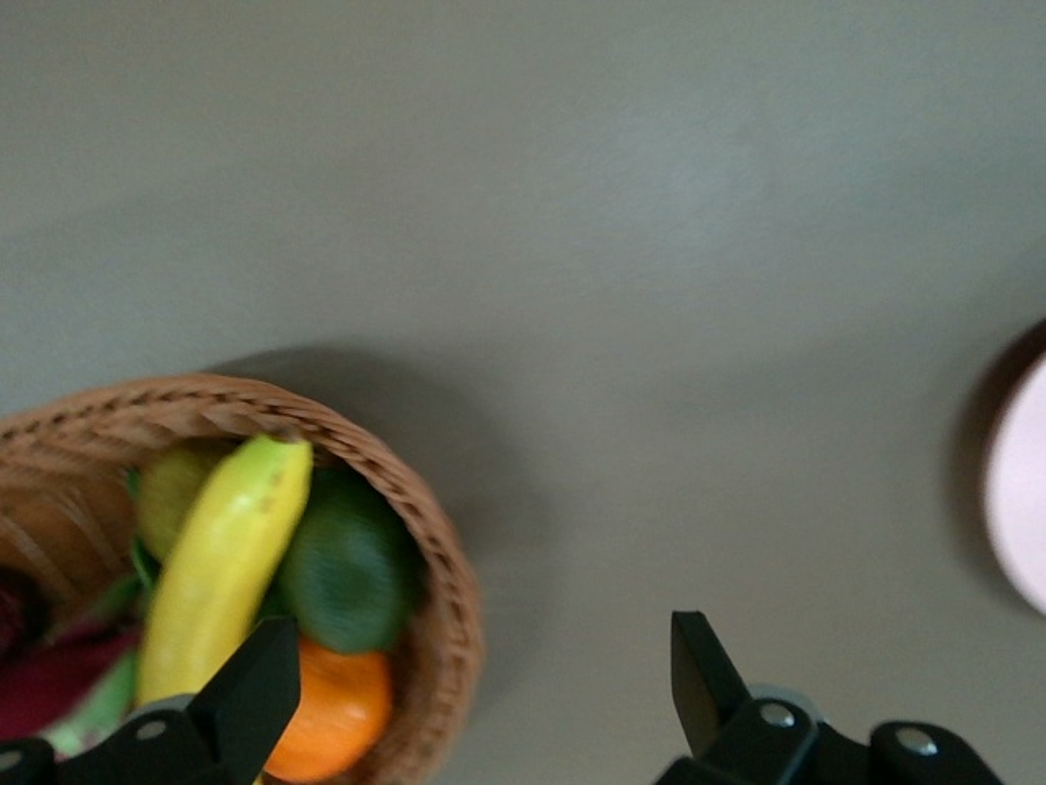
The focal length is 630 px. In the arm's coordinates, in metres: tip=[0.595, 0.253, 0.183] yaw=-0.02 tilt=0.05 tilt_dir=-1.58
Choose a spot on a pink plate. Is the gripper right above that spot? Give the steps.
Pink plate: pixel (1015, 483)
Where the gripper would land: (503, 450)
Error right in the image ≈ 0.276 m
Error up in the image ≈ -0.018 m
Image right, in the arm's axes = (cos(yaw), sin(yaw)) = (cos(-0.02), sin(-0.02)) = (1.000, -0.020)
Image up, in the arm's axes = (-sin(yaw), cos(yaw)) = (0.020, 1.000)
Move = error right × image right + error up × image up = 0.276 × (1.000, -0.020) + (-0.018) × (0.020, 1.000) = (0.276, -0.024) m
New position = tip + move = (0.595, 0.253) + (0.276, -0.024) = (0.871, 0.229) m
Distance to move = √(0.276² + (-0.024)²) = 0.277 m
Lined up (within 0.02 m)? 0.277 ≥ 0.02, so no
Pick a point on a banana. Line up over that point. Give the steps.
Banana: pixel (245, 514)
Where the gripper would land: (503, 450)
Error right in the image ≈ -0.100 m
Error up in the image ≈ -0.001 m
Image right, in the arm's axes = (cos(yaw), sin(yaw)) = (cos(-0.02), sin(-0.02)) = (1.000, -0.020)
Image up, in the arm's axes = (-sin(yaw), cos(yaw)) = (0.020, 1.000)
Move = error right × image right + error up × image up = -0.100 × (1.000, -0.020) + (-0.001) × (0.020, 1.000) = (-0.100, 0.001) m
New position = tip + move = (0.595, 0.253) + (-0.100, 0.001) = (0.495, 0.254) m
Distance to move = √((-0.100)² + 0.001²) = 0.100 m
Lined up to begin with (within 0.02 m)? 0.100 ≥ 0.02, so no
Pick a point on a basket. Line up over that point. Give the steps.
Basket: pixel (67, 450)
Where the gripper would land: (503, 450)
Error right in the image ≈ -0.196 m
Error up in the image ≈ 0.016 m
Image right, in the arm's axes = (cos(yaw), sin(yaw)) = (cos(-0.02), sin(-0.02)) = (1.000, -0.020)
Image up, in the arm's axes = (-sin(yaw), cos(yaw)) = (0.020, 1.000)
Move = error right × image right + error up × image up = -0.196 × (1.000, -0.020) + 0.016 × (0.020, 1.000) = (-0.196, 0.020) m
New position = tip + move = (0.595, 0.253) + (-0.196, 0.020) = (0.399, 0.273) m
Distance to move = √((-0.196)² + 0.020²) = 0.197 m
Lined up to begin with (within 0.02 m)? 0.197 ≥ 0.02, so no
